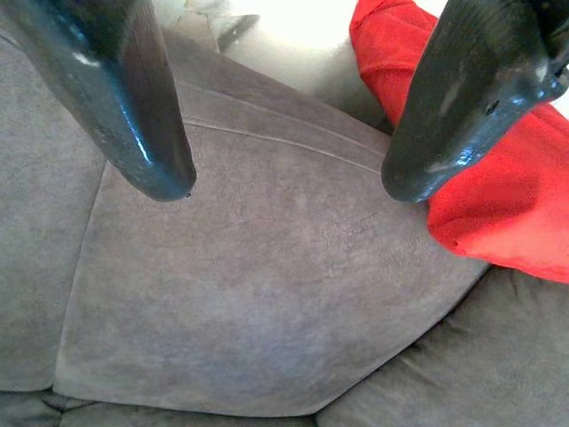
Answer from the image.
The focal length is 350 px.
Question: Determine whether the surface at (150, 409) is located at a distance greater than 100cm from the camera. Return JSON.
Answer: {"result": false}

Question: How far does the camera sit from the surface at (47, 149)? Use cm. Return JSON.
Answer: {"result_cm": 29.8}

Question: Out of the surface at (320, 39) and the surface at (340, 326), which one is the farther away? Return JSON.
Answer: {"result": "surface at (320, 39)"}

Question: Compare the depth of the surface at (176, 172) and the surface at (223, 47). Which is farther? Return JSON.
Answer: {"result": "surface at (223, 47)"}

Question: how about the surface at (388, 208), is it farther than 95cm from the camera
Return JSON.
Answer: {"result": false}

